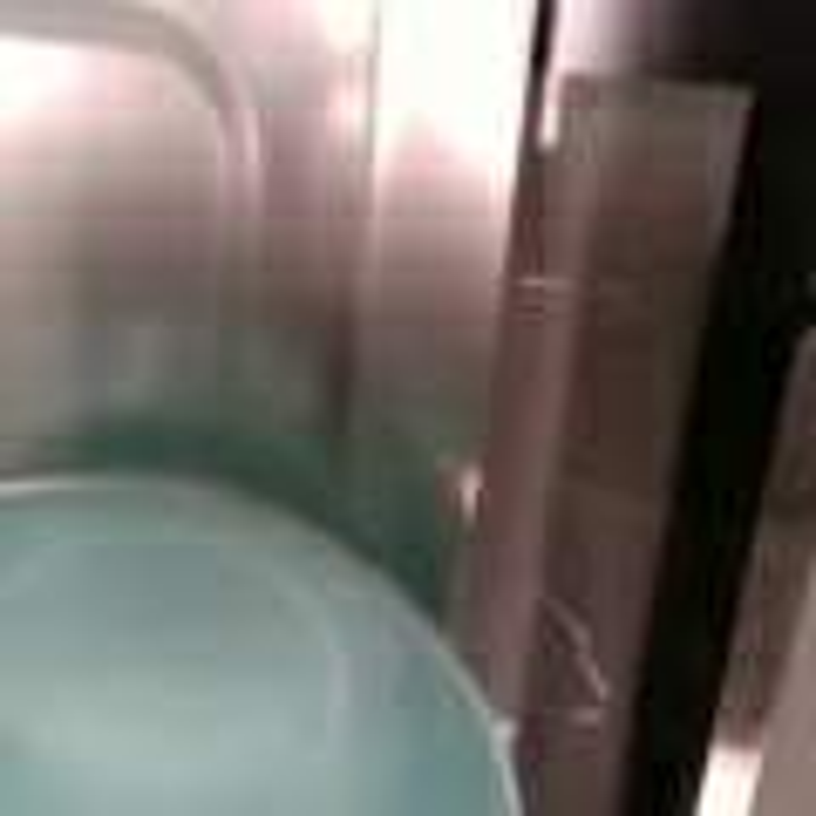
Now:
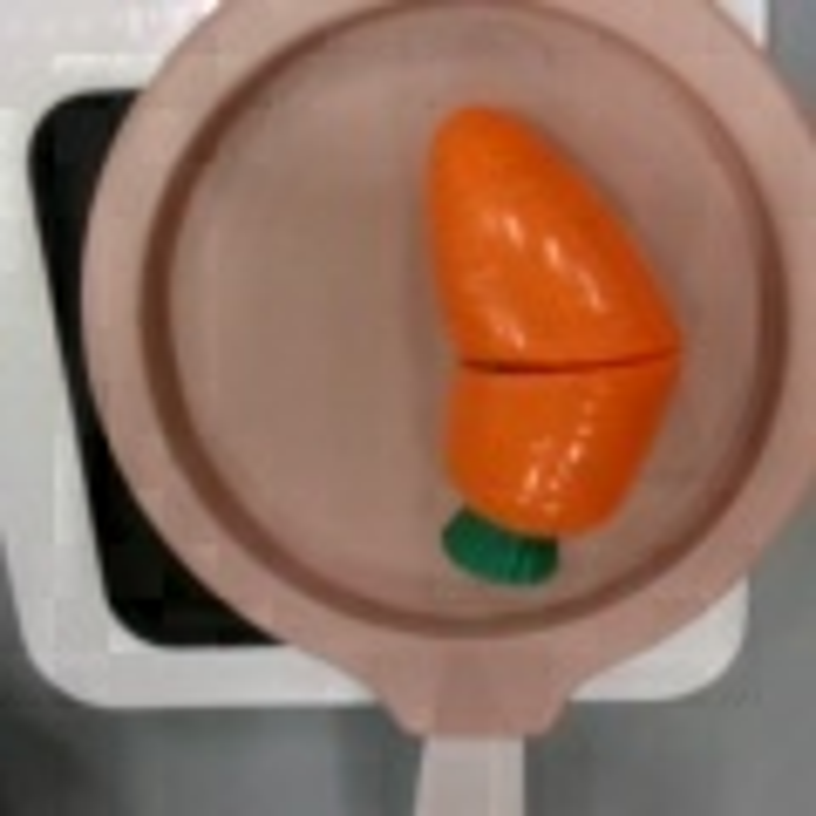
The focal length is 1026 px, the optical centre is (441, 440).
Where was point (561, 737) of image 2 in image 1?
out of view
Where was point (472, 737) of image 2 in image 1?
out of view
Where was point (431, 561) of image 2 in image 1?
out of view
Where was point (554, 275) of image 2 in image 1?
out of view
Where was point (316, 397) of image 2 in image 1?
out of view
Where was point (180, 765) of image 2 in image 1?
out of view
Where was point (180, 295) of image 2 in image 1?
out of view
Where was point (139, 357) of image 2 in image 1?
out of view
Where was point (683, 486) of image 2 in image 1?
out of view
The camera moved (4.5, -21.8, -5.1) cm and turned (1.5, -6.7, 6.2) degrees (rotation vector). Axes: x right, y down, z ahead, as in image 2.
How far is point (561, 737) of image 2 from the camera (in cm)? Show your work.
In image 1: out of view, so can't triangulate
Depth by eye ≈ 25.7 cm
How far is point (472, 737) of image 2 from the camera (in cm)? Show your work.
In image 1: out of view, so can't triangulate
Depth by eye ≈ 20.0 cm
